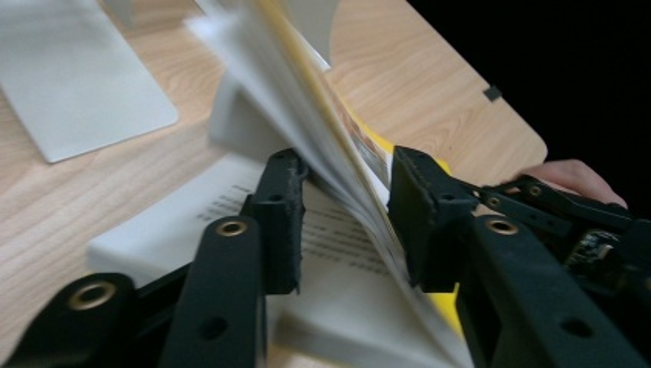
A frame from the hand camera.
**Question:** Can you tell how far pixel x=430, y=57 is from the camera in millimetres? Number only.
**Answer:** 466

**Question:** depth of pixel x=129, y=98
Report lengths in millimetres. Number only.
**Answer:** 229

**Question:** Which one is closer to the lens, pixel x=220, y=249 or pixel x=181, y=224, in this image?
**Answer:** pixel x=220, y=249

**Question:** Camera-to-pixel x=19, y=331 range in millimetres? Number only.
**Answer:** 151

**Question:** please estimate depth for pixel x=401, y=105
Report lengths in millimetres. Number only.
**Answer:** 373

